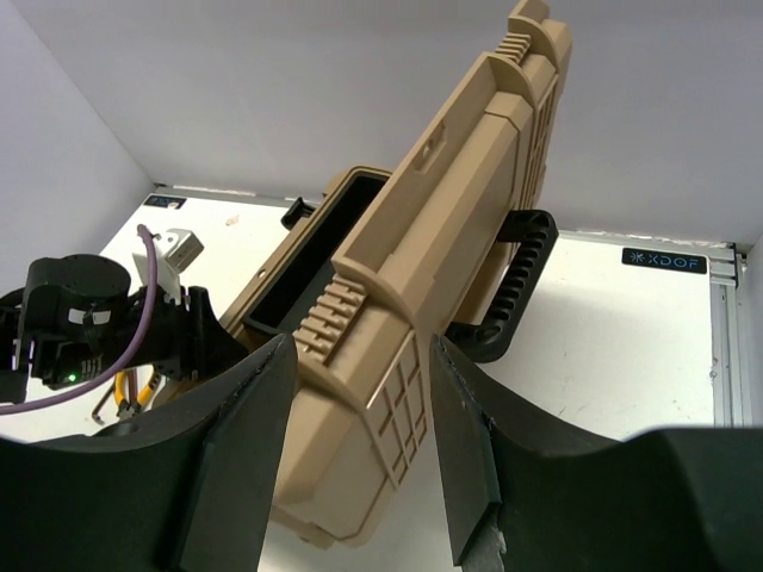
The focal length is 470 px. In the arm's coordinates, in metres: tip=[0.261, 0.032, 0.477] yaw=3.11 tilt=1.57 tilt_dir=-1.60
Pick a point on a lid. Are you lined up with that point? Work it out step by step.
Lid: pixel (465, 238)
Where the gripper would land if lowered straight down: (461, 570)
Error right in the image: about 0.041 m
Error up in the image: about 0.132 m
Image right, in the arm's axes = (cos(yaw), sin(yaw)) = (cos(3.11), sin(3.11)) = (-1.000, 0.032)
Image up, in the arm's axes = (-sin(yaw), cos(yaw)) = (-0.032, -1.000)
Move = error right * image right + error up * image up = 0.041 * (-1.000, 0.032) + 0.132 * (-0.032, -1.000) = (-0.045, -0.131) m
Goal = tip + move = (0.261, 0.032) + (-0.045, -0.131) = (0.216, -0.099) m
Length of the move = sqrt((-0.045)^2 + (-0.131)^2) = 0.139 m
Lined up (within 0.02 m)? 0.139 >= 0.02, so no
